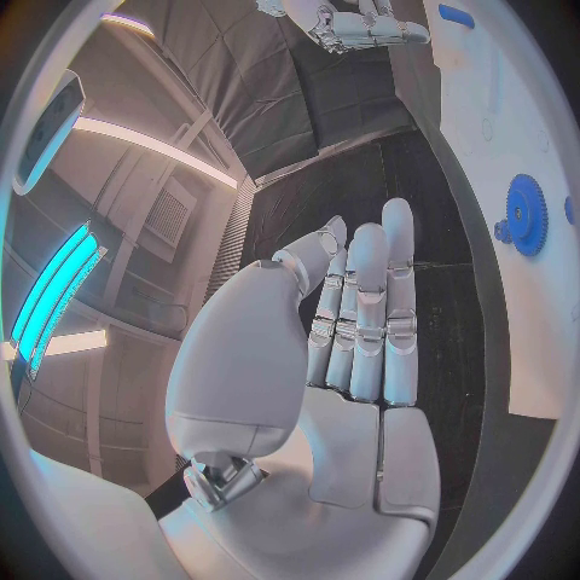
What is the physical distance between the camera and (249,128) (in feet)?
2.991

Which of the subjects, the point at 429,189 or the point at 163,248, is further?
the point at 163,248

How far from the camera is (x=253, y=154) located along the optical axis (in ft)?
3.598

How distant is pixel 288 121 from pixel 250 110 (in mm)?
255

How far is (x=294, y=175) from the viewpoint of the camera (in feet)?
3.686

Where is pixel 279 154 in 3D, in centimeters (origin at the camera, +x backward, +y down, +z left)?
(-108.5, -84.4, 10.1)

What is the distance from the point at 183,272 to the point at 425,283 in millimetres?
1998

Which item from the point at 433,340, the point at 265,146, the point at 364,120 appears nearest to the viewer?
the point at 433,340

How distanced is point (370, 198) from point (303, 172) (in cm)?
56.5

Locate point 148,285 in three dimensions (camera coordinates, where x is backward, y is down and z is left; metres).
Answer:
(-1.224, -0.044, 1.415)

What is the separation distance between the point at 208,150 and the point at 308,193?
1974 mm

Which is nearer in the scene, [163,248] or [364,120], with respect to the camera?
[364,120]

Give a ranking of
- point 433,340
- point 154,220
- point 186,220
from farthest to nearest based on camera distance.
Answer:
point 186,220 > point 154,220 > point 433,340

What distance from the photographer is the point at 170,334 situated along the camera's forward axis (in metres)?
1.243

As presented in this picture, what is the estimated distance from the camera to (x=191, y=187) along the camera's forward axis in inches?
64.84

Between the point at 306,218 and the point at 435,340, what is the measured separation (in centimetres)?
81.0

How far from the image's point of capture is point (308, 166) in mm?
1076

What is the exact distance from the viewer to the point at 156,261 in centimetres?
131.0

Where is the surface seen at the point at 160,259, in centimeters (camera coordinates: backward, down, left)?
(-134.0, -26.5, 136.5)

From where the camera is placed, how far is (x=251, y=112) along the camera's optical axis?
2.657ft

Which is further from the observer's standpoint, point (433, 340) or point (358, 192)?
point (358, 192)

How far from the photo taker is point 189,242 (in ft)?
5.288

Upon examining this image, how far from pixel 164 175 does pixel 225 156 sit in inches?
44.23
